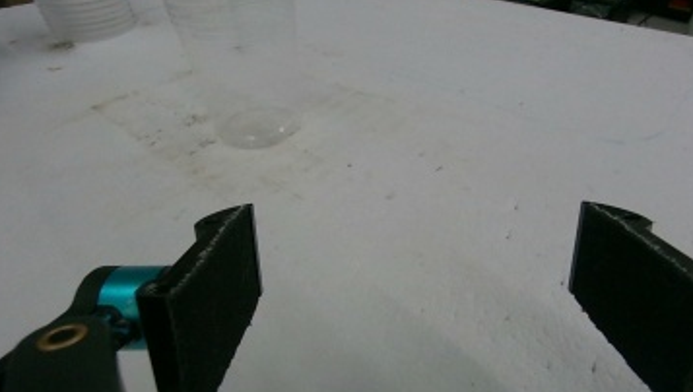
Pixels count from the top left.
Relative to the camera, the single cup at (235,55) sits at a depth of 20.2 cm.
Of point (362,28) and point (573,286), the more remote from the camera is point (362,28).
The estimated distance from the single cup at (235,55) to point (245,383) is 14.5 cm.
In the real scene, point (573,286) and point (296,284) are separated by 9.4 cm, point to point.
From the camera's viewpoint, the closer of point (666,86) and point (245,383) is point (245,383).
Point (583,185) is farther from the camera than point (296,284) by 3.4 cm.
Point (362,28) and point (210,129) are 18.9 cm apart.
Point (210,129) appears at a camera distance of 25.0 cm.
